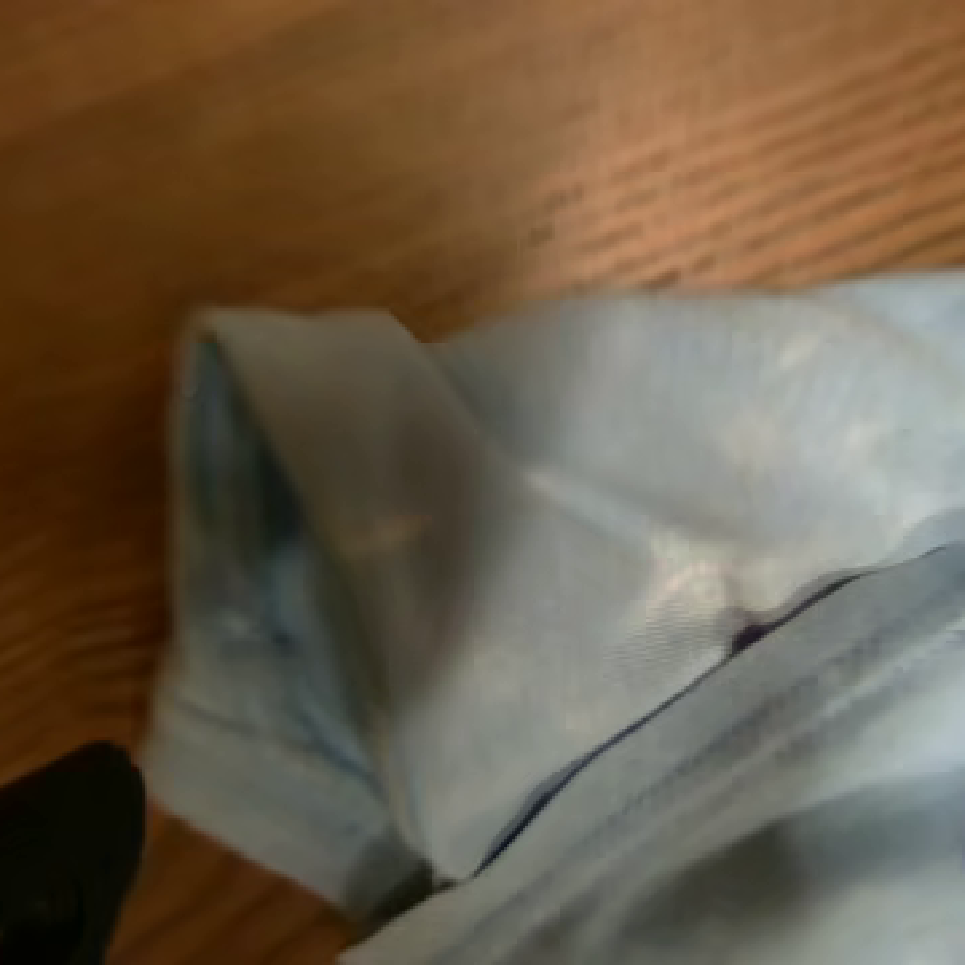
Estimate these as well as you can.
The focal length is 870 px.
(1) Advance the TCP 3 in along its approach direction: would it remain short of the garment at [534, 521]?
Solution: No
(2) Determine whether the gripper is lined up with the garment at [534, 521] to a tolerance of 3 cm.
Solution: Yes
